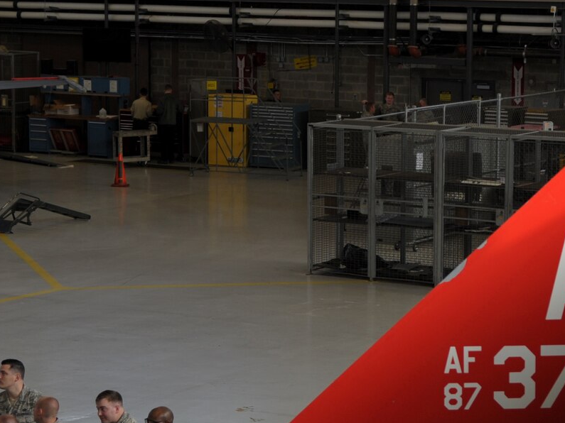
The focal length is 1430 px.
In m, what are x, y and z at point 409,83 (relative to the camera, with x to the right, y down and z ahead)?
(3.03, -3.07, 34.20)

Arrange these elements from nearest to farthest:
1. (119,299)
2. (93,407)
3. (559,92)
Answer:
(93,407) < (119,299) < (559,92)

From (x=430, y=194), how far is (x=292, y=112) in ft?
41.3

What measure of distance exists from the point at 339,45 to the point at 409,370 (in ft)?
92.9

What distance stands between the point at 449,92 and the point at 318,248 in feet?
35.1

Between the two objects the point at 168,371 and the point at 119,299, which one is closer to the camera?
the point at 168,371

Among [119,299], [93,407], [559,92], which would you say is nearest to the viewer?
[93,407]

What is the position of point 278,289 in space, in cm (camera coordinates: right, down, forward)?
(-5, 115, 2090)

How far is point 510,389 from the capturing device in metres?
6.05

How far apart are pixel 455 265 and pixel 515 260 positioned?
15.7 meters

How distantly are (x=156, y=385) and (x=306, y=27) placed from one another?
64.7 feet

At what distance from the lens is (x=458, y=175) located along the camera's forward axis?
71.8 ft

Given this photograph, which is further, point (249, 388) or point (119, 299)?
point (119, 299)

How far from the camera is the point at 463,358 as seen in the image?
19.7 feet

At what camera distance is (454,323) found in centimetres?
600

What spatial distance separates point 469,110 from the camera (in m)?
31.5

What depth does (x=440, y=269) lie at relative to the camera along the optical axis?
817 inches

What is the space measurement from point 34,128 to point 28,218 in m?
11.2

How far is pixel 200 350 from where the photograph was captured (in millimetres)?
17320

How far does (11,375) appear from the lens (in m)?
11.2

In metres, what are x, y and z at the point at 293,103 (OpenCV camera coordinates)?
(0.26, -2.65, 35.14)

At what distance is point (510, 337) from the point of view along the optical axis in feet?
19.7

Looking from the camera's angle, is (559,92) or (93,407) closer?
(93,407)
